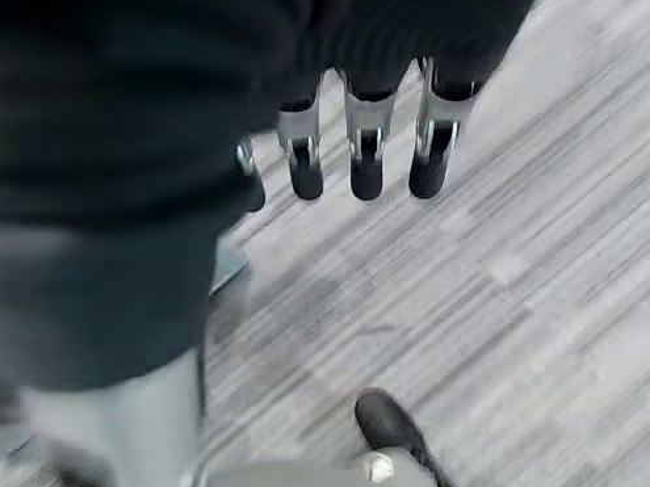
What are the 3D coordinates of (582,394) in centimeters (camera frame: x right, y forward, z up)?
(34.3, 52.9, -20.1)

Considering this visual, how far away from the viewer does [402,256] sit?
0.65 metres

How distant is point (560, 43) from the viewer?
2.382ft

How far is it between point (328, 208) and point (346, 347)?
237 mm

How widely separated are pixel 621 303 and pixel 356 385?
0.39 meters

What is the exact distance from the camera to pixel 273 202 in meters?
0.73

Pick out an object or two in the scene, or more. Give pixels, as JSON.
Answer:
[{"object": "floor", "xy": [592, 275]}]

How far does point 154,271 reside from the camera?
61 mm

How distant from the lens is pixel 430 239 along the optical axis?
647 mm

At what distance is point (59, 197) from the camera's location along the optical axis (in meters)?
0.05

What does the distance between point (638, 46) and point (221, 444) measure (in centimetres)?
91.5

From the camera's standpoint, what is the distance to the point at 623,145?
2.096 ft

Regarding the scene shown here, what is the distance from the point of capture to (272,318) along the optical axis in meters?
0.65

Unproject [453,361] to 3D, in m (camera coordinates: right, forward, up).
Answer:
(0.184, 0.573, -0.169)

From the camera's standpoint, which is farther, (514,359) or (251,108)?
(514,359)

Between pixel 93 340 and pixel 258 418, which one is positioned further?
pixel 258 418

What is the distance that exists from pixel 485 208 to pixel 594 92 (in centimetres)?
26.3

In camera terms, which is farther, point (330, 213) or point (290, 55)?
point (330, 213)
